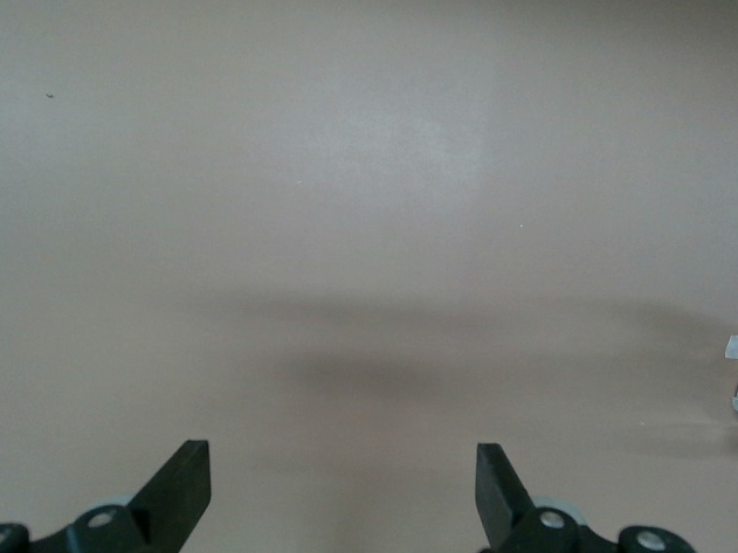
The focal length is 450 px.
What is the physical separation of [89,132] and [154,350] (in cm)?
27.6

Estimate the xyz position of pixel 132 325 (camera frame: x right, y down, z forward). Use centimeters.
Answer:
(-30.0, 6.2, 57.5)

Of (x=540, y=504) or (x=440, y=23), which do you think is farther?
(x=540, y=504)

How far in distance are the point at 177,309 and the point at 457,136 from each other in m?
0.405

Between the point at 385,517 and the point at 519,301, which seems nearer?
the point at 519,301

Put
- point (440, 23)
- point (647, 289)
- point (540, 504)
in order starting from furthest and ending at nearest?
point (540, 504) → point (647, 289) → point (440, 23)

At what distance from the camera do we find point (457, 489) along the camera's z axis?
595mm

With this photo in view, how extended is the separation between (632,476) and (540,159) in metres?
0.432

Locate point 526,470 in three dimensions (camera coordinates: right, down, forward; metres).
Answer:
(0.208, 0.256, 0.590)

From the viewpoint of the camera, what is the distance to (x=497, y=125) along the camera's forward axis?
0.532 m

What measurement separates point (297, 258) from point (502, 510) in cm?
46.6

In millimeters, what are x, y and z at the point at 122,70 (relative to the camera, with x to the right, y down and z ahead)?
(-290, -242, 533)

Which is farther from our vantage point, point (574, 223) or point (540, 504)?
point (540, 504)

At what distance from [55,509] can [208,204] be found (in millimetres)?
466

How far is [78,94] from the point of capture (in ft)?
1.763

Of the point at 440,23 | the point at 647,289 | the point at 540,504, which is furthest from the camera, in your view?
the point at 540,504

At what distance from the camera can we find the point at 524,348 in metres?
0.569

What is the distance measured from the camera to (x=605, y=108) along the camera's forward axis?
1.727ft

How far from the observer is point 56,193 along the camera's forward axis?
21.78 inches

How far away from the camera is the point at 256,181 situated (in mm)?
547

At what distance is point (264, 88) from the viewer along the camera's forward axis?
532 mm

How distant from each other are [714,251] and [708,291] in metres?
0.050

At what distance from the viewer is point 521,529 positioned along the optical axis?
0.103m
